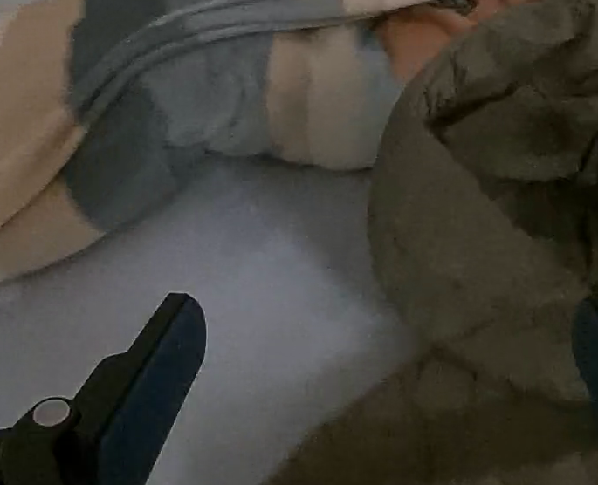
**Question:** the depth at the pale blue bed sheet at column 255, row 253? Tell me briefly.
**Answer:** The depth is 40.8cm.

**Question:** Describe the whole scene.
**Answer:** A smooth, pale bluish-grey surface, possibly a bed, lies in the middle of the view. Folded fabric in beige and blue-grey blocks runs across the top left, and a crumpled dark olive-brown fabric fills the right side. Part of a dark gripper shows at the lower left, with a sliver of another dark piece at the right edge.

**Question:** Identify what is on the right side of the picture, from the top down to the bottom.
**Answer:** It is a crumpled, dark olive-brown piece of fabric.

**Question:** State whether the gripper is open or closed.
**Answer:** Open.

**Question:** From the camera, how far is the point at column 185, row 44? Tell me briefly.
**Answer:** Depth: 37.9cm.

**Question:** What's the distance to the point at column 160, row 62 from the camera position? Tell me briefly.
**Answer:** Around 38.2cm.

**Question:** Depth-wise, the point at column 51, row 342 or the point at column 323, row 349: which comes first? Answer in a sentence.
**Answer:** It looks like the point at column 323, row 349 is nearer.

